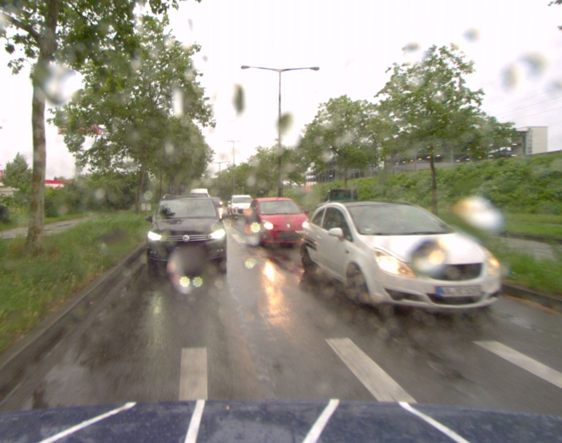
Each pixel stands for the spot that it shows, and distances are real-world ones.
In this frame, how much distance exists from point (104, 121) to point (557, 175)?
1421 inches

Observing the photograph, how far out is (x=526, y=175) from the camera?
40999 millimetres

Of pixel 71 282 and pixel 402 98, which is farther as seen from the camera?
pixel 402 98

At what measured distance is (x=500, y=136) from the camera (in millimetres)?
24639

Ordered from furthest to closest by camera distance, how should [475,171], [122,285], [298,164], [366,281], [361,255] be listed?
[298,164] > [475,171] > [122,285] > [361,255] > [366,281]

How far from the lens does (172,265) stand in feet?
25.6

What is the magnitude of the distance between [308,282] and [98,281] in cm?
389

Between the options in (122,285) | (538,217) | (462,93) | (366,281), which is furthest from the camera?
(538,217)

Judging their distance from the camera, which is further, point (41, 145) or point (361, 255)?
point (41, 145)

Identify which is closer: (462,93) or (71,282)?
(71,282)

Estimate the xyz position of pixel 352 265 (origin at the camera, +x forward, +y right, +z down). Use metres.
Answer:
(5.75, 0.87, 0.60)

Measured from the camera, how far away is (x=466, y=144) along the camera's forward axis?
90.0 ft

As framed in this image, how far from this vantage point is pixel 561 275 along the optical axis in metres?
6.48

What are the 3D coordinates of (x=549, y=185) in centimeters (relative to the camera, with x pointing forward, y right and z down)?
(3728, 2092, -307)

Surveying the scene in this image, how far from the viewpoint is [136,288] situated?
702cm

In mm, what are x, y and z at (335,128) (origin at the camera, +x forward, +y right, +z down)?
(38134, 4557, -8695)

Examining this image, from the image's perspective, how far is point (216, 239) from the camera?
8430 millimetres

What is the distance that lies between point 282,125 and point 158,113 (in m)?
8.27

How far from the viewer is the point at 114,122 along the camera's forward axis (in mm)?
20636

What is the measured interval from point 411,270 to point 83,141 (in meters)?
21.2

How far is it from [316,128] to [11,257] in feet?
112

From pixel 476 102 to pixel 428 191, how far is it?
27.7 meters

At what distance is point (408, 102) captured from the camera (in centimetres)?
2558
